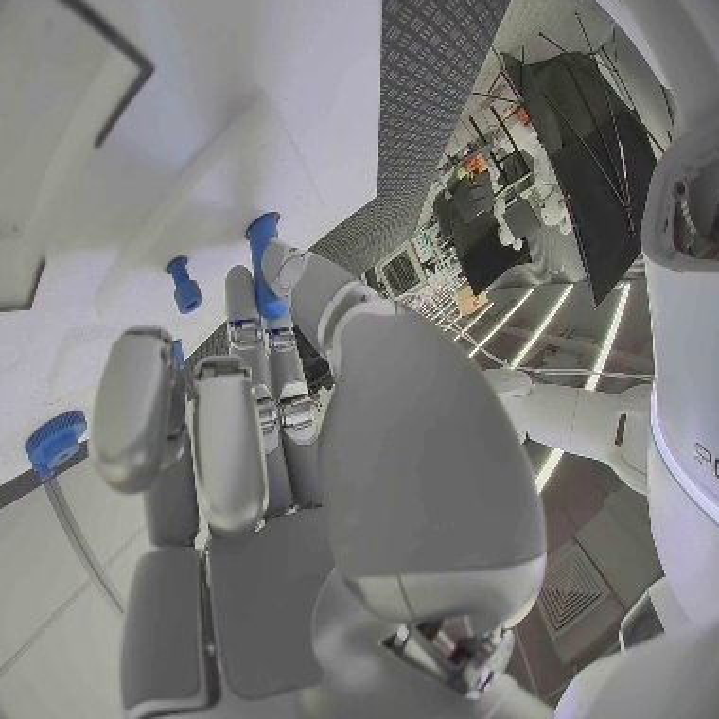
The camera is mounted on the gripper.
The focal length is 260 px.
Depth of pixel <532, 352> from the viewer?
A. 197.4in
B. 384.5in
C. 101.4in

C. 101.4in

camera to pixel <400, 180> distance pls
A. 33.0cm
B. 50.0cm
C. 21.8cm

C. 21.8cm

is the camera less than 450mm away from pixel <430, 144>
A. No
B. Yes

B. Yes

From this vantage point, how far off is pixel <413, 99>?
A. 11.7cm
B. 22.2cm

A. 11.7cm

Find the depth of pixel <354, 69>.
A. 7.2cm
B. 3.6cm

A. 7.2cm

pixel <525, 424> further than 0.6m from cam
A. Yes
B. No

B. No

